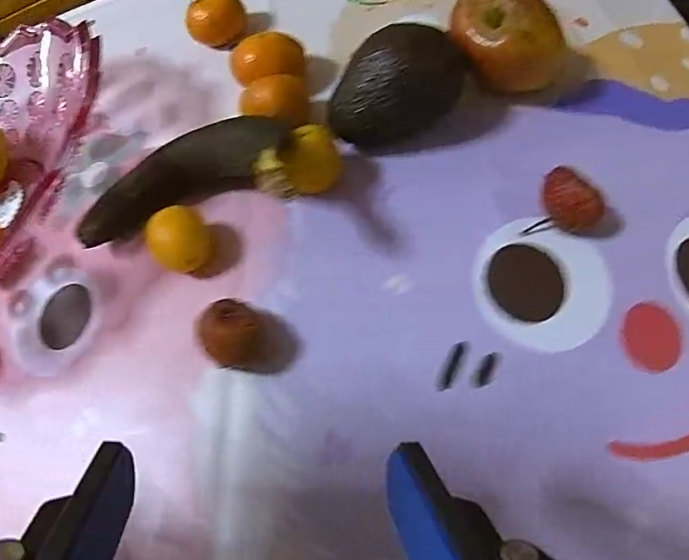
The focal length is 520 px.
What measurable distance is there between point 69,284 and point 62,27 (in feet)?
0.62

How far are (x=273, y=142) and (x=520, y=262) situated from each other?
126 mm

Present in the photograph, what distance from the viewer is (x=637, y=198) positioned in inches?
9.37

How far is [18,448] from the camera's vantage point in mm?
231

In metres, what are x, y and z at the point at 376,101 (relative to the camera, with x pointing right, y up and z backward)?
(0.018, 0.088, -0.245)

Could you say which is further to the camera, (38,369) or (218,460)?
(38,369)

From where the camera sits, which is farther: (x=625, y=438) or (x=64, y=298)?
(x=64, y=298)

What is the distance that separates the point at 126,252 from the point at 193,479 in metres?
0.14

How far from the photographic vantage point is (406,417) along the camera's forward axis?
0.21 metres

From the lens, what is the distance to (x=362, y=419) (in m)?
0.21

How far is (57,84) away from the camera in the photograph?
314 millimetres

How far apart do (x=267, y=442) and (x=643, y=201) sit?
22.3 cm

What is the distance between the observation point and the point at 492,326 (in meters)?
0.22

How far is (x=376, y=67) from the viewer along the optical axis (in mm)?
242

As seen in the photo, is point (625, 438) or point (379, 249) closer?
point (625, 438)

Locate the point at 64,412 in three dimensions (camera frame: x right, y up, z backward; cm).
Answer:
(-14.6, -6.9, -23.7)

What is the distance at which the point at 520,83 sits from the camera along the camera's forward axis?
10.14 inches

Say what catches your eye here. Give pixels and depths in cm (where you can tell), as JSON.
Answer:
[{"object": "red apple", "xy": [507, 33], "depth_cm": 23.9}, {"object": "pink glass fruit dish", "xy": [55, 75]}, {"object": "avocado", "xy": [398, 83], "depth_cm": 24.1}, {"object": "blackened banana", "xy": [187, 174], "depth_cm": 26.4}]
